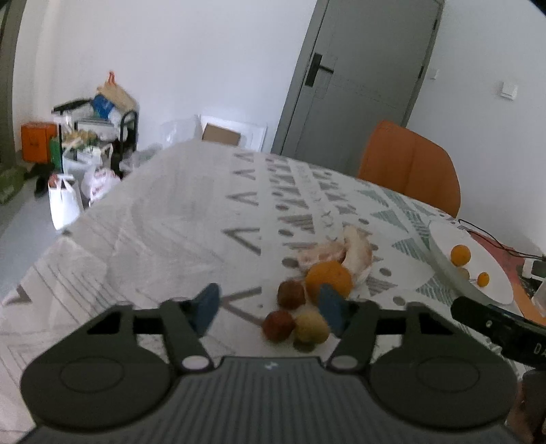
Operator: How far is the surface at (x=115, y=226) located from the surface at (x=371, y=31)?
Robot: 181.6 centimetres
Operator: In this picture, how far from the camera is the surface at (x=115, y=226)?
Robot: 22.6 centimetres
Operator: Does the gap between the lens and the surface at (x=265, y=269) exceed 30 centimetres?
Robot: no
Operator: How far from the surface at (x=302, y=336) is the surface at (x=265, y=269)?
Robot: 8.3 centimetres
